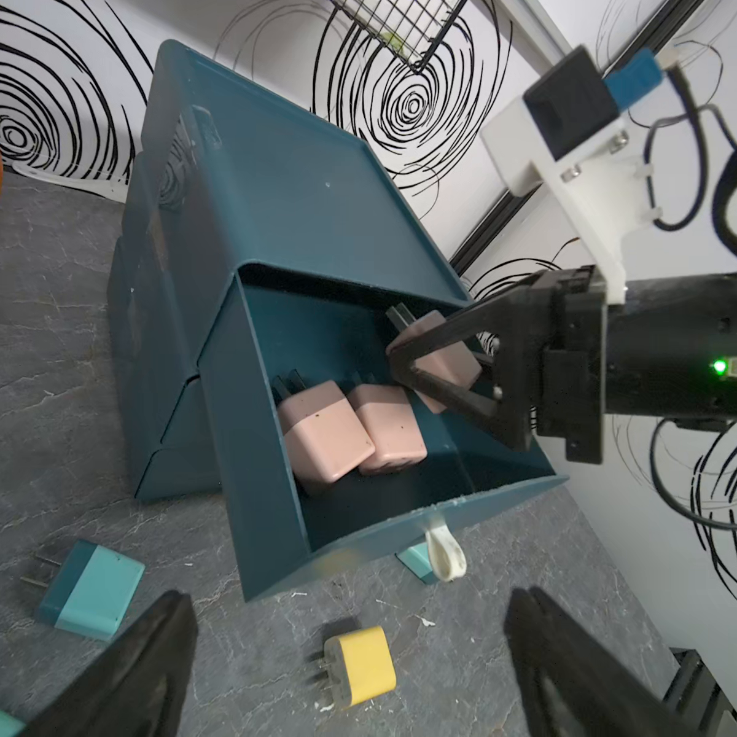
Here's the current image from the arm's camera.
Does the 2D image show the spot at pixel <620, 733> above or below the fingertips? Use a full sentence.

In the 2D image, the spot at pixel <620, 733> is below the fingertips.

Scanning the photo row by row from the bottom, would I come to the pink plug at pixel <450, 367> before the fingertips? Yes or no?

No.

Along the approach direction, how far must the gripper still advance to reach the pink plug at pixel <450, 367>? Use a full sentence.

In the gripper's forward direction, the gap from the tips to the pink plug at pixel <450, 367> measures 13.8 cm.

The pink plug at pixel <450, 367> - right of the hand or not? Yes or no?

Yes.

